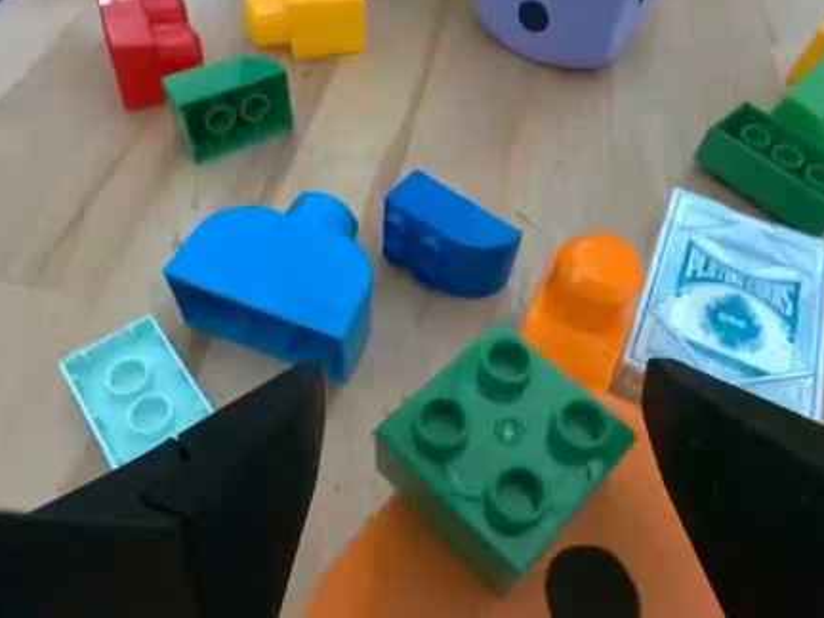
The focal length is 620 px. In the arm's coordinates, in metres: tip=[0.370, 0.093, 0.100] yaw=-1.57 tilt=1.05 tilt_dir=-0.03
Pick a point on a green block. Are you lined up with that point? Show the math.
Green block: at (506, 435)
Where the gripper would land, going straight down: (481, 383)
Offset right in the image ≈ 0.004 m
Offset up in the image ≈ -0.011 m
Image right, in the arm's axes = (cos(yaw), sin(yaw)) = (cos(-1.57), sin(-1.57)) = (0.001, -1.000)
Image up, in the arm's axes = (-sin(yaw), cos(yaw)) = (1.000, 0.001)
Move = offset right × image right + offset up × image up = 0.004 × (0.001, -1.000) + (-0.011) × (1.000, 0.001) = (-0.011, -0.004) m
Target = tip + move = (0.370, 0.093) + (-0.011, -0.004) = (0.359, 0.089) m
Distance to move = √((-0.011)² + (-0.004)²) = 0.012 m
Lined up (within 0.02 m)? 0.012 < 0.02, so yes
